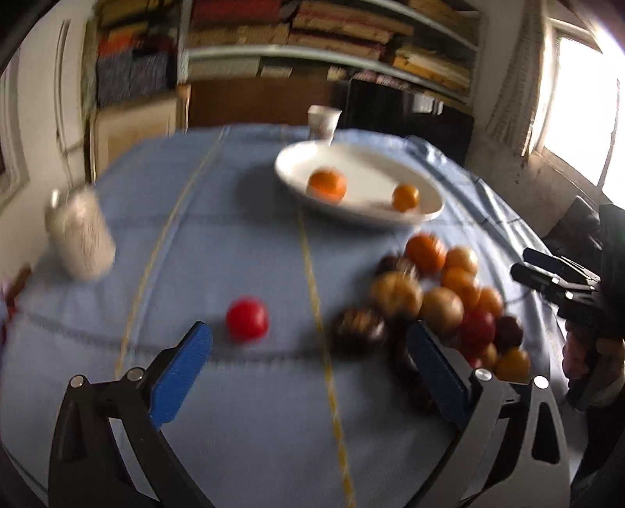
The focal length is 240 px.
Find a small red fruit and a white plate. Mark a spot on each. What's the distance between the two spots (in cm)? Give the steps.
Small red fruit: at (247, 317), depth: about 14.9 cm
White plate: at (363, 168), depth: about 40.9 cm
Offset in the image plane: about 24.5 cm
Depth offset = 40.9 - 14.9 = 26.0 cm
Total distance = sqrt(offset in the image plane^2 + depth offset^2) = sqrt(24.5^2 + 26.0^2) = 35.7 cm
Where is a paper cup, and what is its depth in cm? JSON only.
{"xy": [323, 122], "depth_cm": 46.1}
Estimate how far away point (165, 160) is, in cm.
37.6
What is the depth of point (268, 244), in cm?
23.9
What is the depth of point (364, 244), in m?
0.259
